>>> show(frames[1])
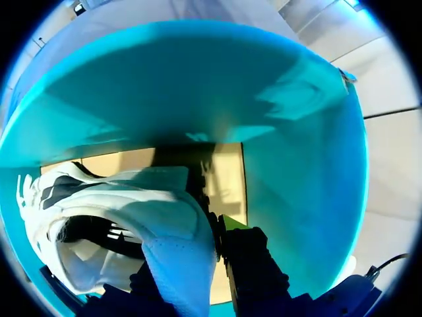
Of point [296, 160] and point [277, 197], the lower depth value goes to point [296, 160].
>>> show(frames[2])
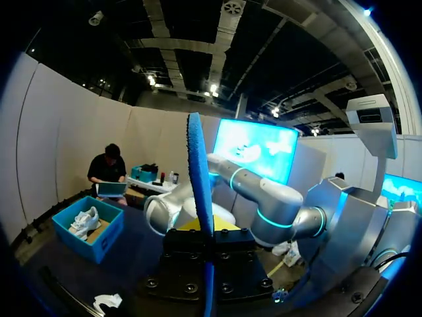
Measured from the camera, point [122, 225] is 27.0 inches away.
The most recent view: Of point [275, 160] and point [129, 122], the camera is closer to point [275, 160].
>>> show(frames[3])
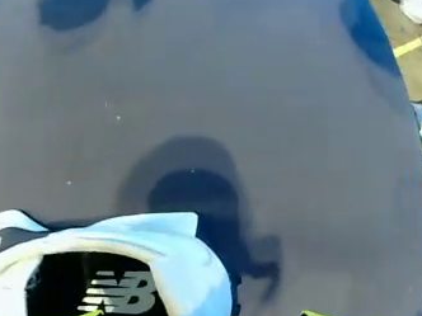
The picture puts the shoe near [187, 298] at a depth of 3.4 inches.
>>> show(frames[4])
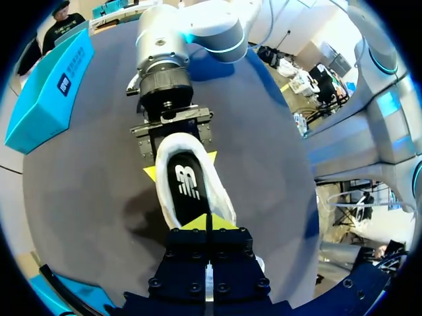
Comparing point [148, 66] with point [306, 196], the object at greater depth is point [306, 196].
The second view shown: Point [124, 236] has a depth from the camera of 24.9 inches.
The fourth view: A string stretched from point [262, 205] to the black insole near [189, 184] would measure 6.8 inches.
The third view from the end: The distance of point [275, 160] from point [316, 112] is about 207.5 inches.
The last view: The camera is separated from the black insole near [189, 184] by 8.5 inches.
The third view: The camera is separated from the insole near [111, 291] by 5.8 inches.
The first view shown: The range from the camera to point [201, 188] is 6.1 inches.
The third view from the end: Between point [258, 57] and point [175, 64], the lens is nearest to point [258, 57].
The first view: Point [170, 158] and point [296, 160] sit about 4.8 inches from each other.
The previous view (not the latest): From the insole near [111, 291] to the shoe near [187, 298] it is 3.6 inches.
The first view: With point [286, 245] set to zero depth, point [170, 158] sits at 2.6 inches.
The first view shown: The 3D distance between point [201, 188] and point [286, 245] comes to 4.2 inches.
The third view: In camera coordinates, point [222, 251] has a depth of 7.7 inches.
